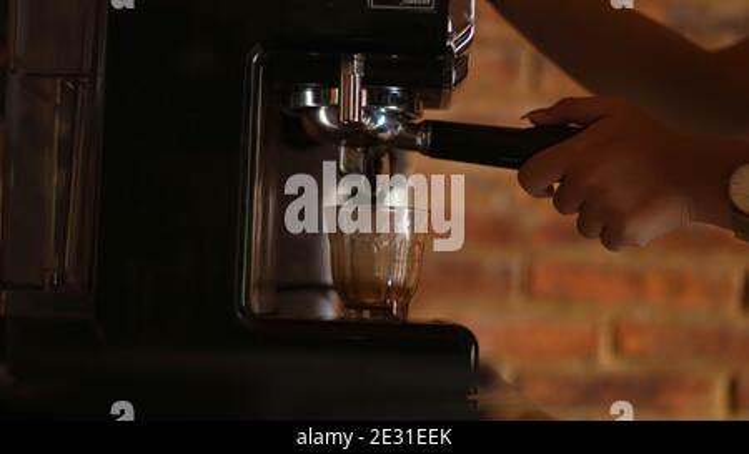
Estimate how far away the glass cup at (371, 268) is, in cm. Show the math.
Endpoints: (331, 273), (420, 273)
Physical span: about 6.8 cm
Apparent span = 420 - 331 = 89 px
Focal length: about 1830 px
Distance = focal length * physical span / apparent span = 1830 * 6.8 / 89 = 139.8 cm
